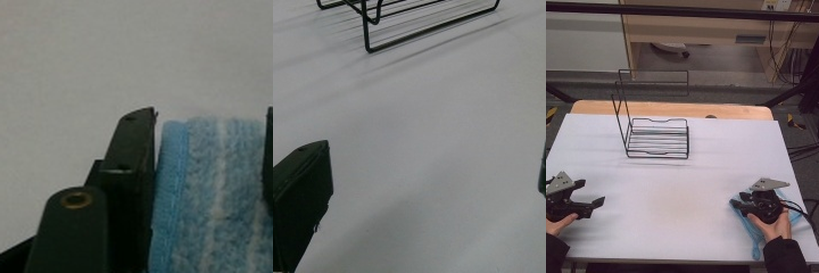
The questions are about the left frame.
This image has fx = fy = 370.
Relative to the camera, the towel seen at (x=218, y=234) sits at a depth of eleven centimetres.
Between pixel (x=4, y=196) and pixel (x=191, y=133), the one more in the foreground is pixel (x=191, y=133).
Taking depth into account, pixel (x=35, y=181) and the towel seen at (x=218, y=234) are seven centimetres apart.
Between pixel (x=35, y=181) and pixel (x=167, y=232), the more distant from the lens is pixel (x=35, y=181).
